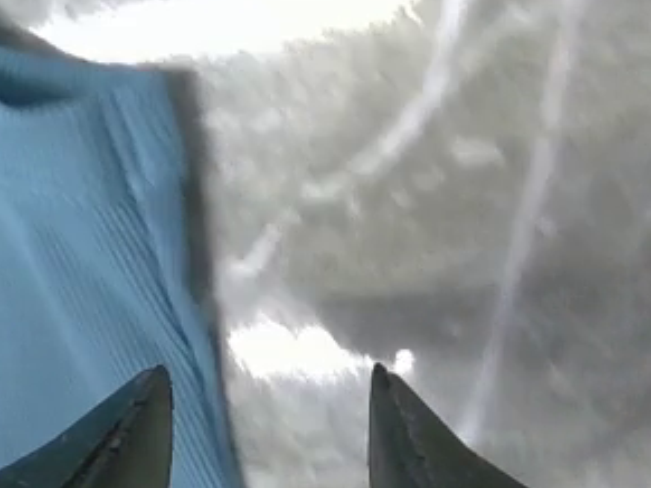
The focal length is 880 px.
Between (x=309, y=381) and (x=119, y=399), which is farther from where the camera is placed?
(x=309, y=381)

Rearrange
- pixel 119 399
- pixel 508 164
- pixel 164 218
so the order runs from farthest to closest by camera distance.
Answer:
pixel 164 218, pixel 508 164, pixel 119 399

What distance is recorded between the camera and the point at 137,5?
17.1 centimetres

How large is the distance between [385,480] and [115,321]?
90mm

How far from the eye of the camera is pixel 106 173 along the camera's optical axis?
180 mm

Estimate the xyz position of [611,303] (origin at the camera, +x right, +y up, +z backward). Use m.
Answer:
(0.051, -0.011, -0.160)

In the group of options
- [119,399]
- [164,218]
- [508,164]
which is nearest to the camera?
[119,399]

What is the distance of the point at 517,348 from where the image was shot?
0.547 ft

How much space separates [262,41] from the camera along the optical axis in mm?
166

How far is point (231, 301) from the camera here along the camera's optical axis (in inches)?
7.13

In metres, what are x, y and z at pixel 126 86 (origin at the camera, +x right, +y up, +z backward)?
(-0.040, 0.031, -0.175)

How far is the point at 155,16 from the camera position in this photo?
6.71 inches

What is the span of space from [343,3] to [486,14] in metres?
0.026

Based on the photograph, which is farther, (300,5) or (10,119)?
(10,119)

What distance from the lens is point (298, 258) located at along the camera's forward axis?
175mm

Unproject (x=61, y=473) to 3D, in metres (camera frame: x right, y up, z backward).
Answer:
(-0.029, -0.025, -0.095)

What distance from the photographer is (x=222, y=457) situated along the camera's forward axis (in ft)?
0.624

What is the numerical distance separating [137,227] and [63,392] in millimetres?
46

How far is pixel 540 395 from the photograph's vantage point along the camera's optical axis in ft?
0.550

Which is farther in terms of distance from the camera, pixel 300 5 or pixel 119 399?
pixel 300 5

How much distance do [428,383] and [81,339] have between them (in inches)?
3.03

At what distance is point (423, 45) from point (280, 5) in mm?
28

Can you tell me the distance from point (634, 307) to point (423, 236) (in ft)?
0.130
